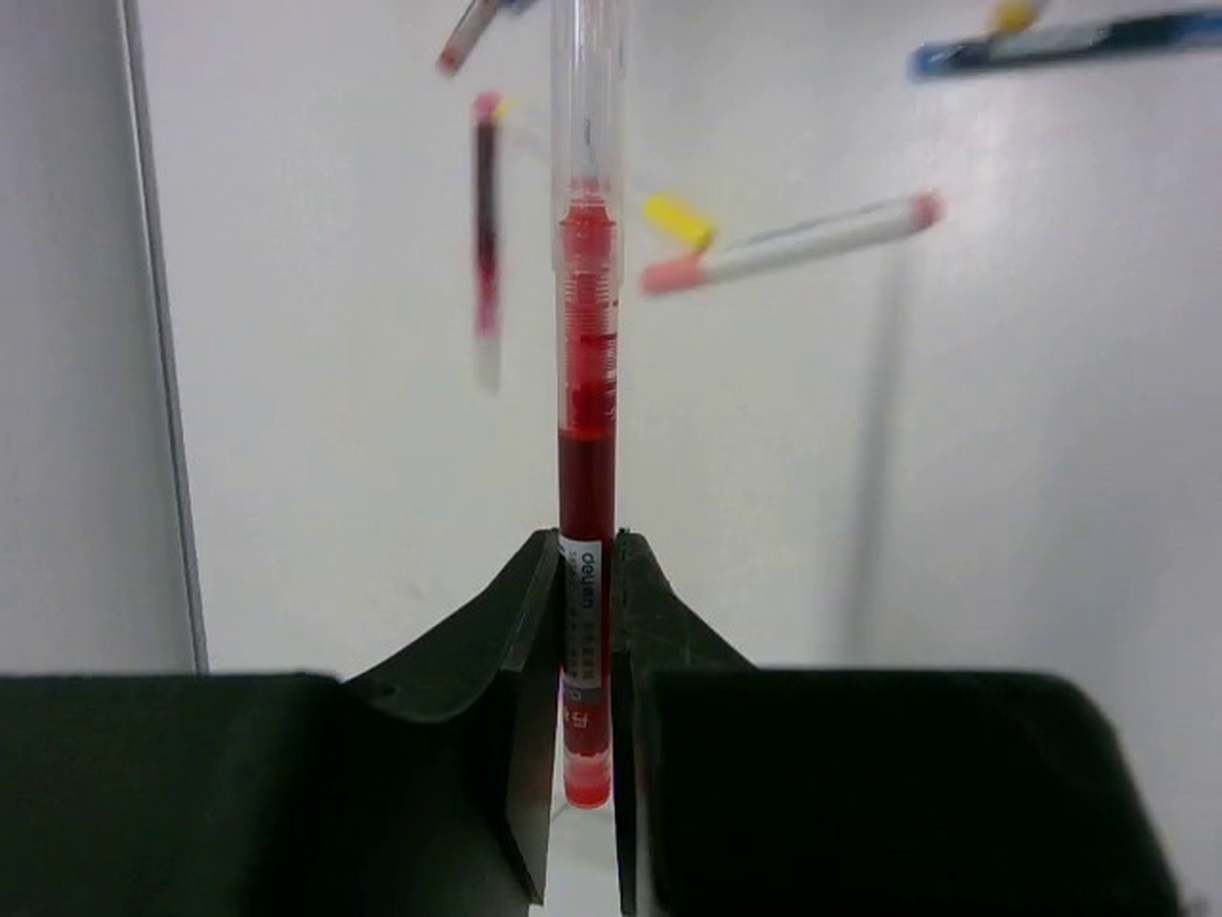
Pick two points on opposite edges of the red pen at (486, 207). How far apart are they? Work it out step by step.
Real size ≈ 14.4 cm
Endpoints: (486, 92), (486, 388)
Size in the image = 388 − 92 = 296 px
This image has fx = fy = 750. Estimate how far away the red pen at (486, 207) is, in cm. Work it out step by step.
Distance = focal length × real size / size in the image = 750 × 14.4 / 296 = 36.5 cm
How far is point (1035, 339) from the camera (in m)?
0.269
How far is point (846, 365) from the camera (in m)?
0.302
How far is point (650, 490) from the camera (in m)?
0.355
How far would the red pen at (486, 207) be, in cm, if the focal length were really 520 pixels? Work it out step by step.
Distance = focal length × real size / size in the image = 520 × 14.4 / 296 = 25.3 cm
